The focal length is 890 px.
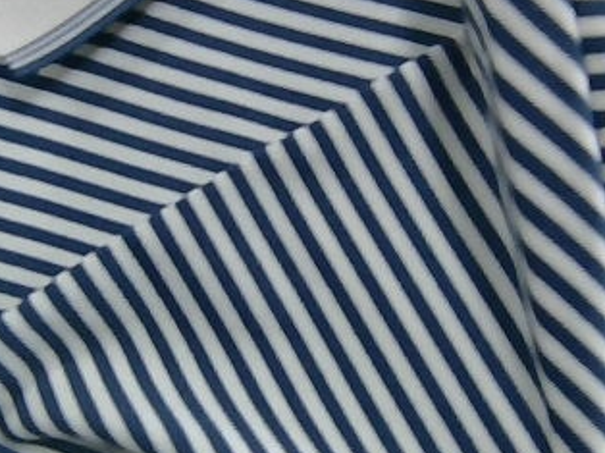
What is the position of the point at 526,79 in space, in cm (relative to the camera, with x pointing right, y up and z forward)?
(3.8, 2.5, 15.9)

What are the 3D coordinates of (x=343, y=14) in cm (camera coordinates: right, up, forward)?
(0.8, 4.3, 18.6)

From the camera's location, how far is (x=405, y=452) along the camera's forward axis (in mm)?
168

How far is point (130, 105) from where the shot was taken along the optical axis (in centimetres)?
18.6

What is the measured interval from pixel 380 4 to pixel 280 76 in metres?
0.025

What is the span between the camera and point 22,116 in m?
0.187

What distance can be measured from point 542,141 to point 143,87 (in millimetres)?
81

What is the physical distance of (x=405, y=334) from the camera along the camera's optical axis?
17.3 centimetres

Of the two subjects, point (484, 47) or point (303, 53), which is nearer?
point (484, 47)

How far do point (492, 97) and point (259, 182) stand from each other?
0.156 ft

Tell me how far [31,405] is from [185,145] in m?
0.061

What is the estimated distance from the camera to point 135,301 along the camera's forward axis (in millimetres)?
176

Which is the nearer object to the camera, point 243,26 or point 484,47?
point 484,47

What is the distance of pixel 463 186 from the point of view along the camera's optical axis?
7.02 inches

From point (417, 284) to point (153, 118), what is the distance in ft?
0.210

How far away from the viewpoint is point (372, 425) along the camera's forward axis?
0.170m

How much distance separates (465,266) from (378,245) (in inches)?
0.67

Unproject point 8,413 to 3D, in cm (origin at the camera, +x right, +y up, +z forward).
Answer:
(-5.9, -3.7, 17.2)

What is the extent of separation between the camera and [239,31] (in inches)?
7.36

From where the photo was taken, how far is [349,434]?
169 mm
